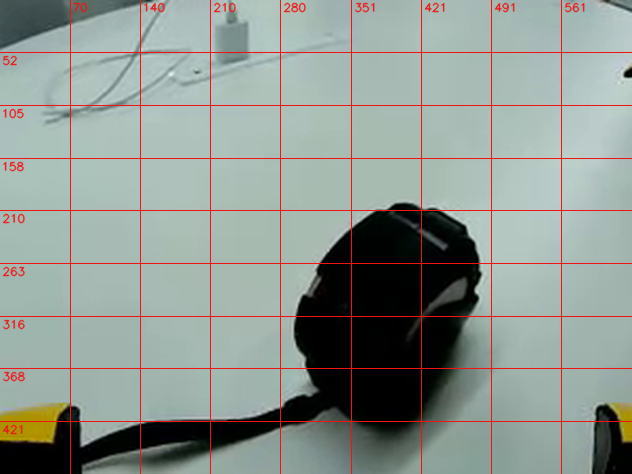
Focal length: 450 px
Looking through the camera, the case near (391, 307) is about 15.7 centimetres away.
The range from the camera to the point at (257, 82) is 51.3 centimetres.
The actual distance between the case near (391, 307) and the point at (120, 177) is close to 29.3 centimetres.
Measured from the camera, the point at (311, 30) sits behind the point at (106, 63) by 10.3 centimetres.
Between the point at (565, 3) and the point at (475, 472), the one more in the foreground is the point at (475, 472).
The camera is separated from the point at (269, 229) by 30.8 centimetres.
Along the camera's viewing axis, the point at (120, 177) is 36.0 centimetres out.
